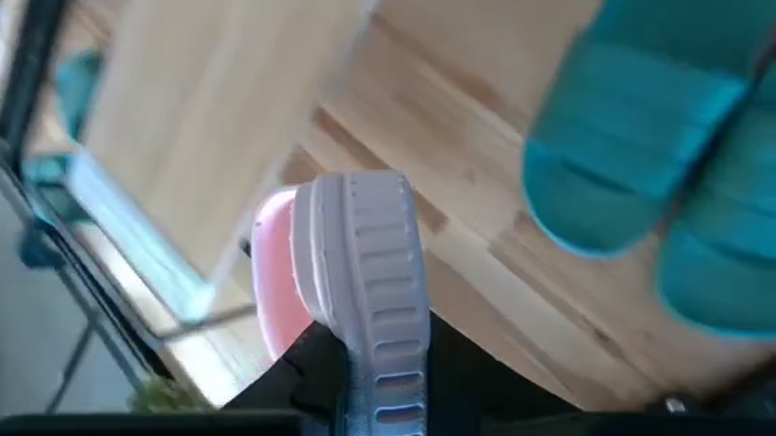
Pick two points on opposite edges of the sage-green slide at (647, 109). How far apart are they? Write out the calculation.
Physical size ≈ 10.3 cm
Endpoints: (568, 54), (706, 150)
Size in pixels = √((706 - 568)² + (150 - 54)²) = 168 px
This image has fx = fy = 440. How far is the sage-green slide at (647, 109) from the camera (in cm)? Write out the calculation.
Distance from the camera = focal length × physical size / size in pixels = 440 × 10.3 / 168 = 27.0 cm
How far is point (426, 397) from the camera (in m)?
0.081
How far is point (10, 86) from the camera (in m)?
0.706
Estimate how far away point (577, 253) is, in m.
0.339
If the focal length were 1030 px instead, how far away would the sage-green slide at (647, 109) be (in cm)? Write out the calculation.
Distance from the camera = focal length × physical size / size in pixels = 1030 × 10.3 / 168 = 63.1 cm
